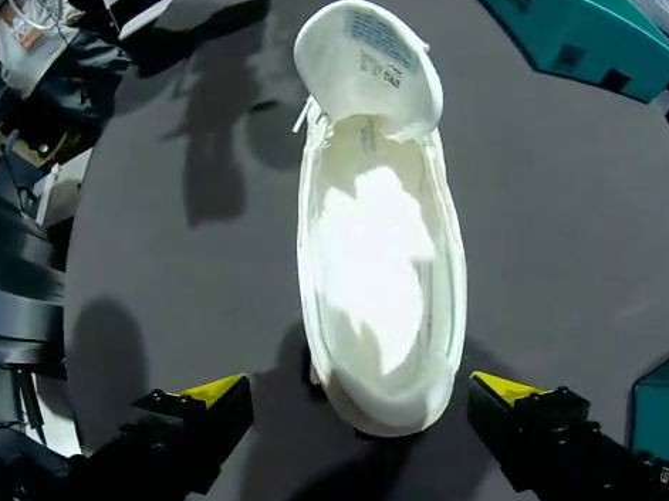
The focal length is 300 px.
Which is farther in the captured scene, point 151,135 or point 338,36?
point 151,135

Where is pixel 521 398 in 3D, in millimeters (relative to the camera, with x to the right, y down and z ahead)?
(54, 42, 67)

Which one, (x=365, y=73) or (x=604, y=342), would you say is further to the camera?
(x=604, y=342)

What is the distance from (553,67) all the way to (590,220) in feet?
0.74

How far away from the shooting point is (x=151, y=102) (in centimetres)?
31.5

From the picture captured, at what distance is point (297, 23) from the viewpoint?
0.33m

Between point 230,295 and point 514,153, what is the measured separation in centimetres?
29.0

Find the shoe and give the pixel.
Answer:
(381, 259)

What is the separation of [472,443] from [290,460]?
14.2 centimetres

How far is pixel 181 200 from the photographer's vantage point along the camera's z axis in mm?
261

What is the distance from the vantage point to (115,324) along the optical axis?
0.762 ft

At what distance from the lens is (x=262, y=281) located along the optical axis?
231 millimetres

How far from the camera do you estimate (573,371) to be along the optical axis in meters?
0.18

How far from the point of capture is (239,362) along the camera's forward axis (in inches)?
8.43

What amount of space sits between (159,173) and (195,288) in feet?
0.46

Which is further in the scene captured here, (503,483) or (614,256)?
(614,256)

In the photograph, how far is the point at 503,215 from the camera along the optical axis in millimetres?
229

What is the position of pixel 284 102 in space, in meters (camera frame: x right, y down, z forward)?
(-0.053, -0.153, 0.283)
